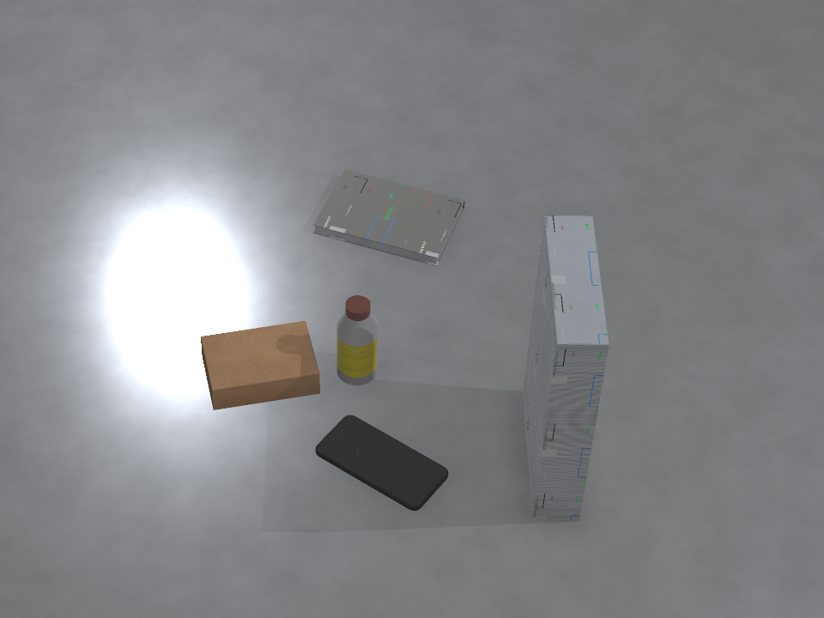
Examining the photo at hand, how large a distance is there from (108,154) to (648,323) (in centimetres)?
77.8

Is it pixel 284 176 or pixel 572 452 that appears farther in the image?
pixel 284 176

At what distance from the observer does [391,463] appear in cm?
209.8

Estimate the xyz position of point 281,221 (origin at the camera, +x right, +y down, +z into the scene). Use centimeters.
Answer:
(-17.5, -11.6, 238.5)

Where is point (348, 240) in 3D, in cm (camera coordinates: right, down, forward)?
(-8.4, -9.0, 236.2)

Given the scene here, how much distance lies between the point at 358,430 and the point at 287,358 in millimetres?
127

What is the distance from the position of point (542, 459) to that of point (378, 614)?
24.7 centimetres

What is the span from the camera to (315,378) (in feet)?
7.074

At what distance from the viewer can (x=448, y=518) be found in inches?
80.92

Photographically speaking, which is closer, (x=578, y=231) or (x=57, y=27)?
(x=578, y=231)

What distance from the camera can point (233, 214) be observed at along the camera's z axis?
2392 mm

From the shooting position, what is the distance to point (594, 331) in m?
1.851

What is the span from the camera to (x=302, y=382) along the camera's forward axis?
2.155 meters

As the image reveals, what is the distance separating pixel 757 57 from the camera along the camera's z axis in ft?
8.738

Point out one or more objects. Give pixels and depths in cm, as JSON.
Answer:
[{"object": "box", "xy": [564, 366], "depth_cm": 186.4}, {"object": "bottle", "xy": [357, 342], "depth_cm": 213.4}]

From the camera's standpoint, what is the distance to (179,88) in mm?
2568

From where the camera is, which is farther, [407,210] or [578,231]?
[407,210]

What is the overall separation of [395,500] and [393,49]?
2.755 ft
